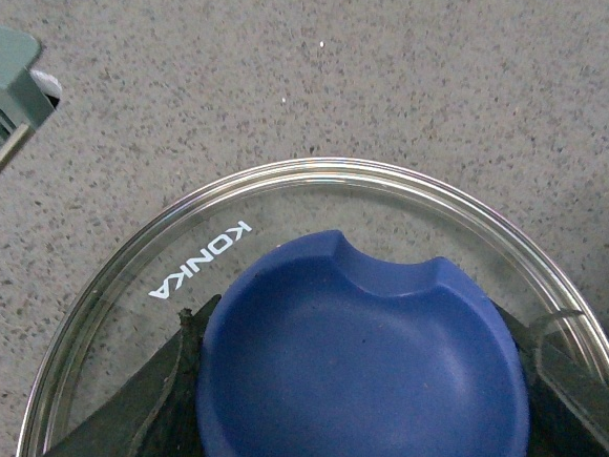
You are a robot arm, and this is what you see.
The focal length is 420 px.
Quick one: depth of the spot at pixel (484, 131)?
196mm
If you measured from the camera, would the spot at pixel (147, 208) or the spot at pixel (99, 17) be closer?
the spot at pixel (147, 208)
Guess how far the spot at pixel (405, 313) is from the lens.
84mm
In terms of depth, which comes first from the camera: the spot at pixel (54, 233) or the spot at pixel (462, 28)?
the spot at pixel (54, 233)
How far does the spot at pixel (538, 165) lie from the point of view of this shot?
187mm
